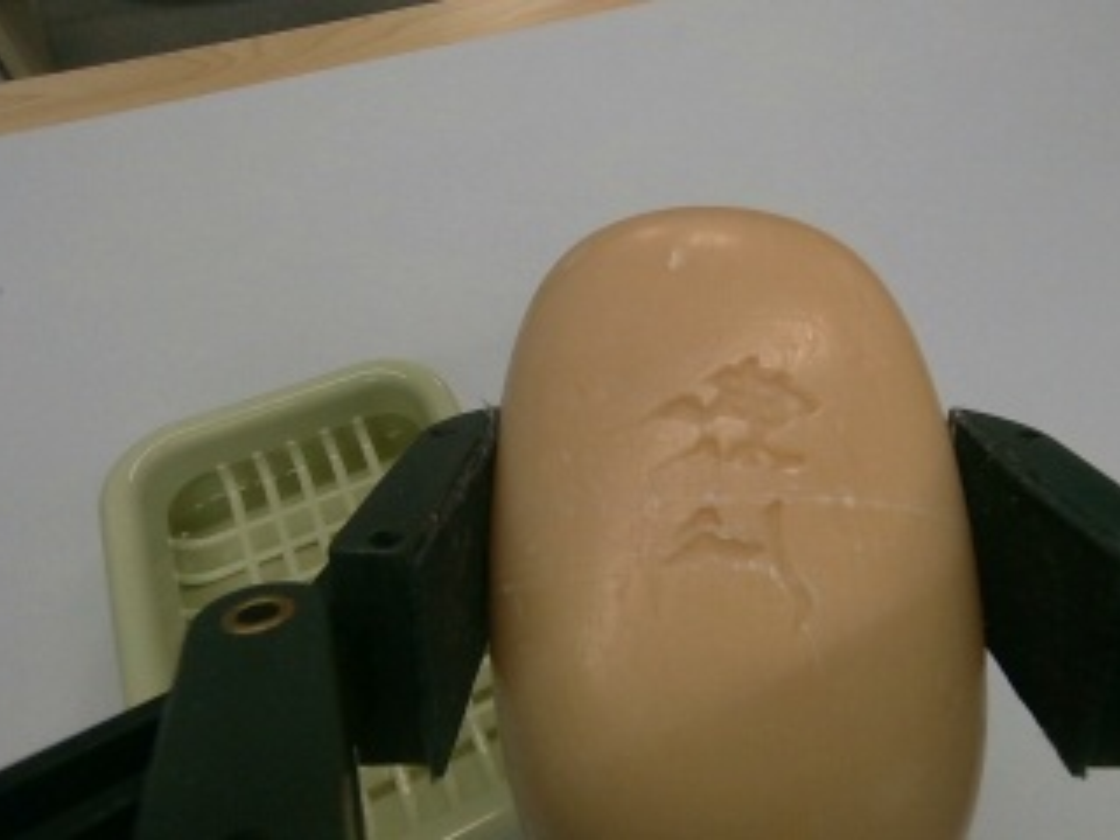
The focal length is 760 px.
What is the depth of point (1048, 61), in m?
0.39
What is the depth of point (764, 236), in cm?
9.4
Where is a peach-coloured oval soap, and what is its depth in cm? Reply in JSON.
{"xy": [733, 586], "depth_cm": 7.5}
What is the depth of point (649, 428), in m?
0.08
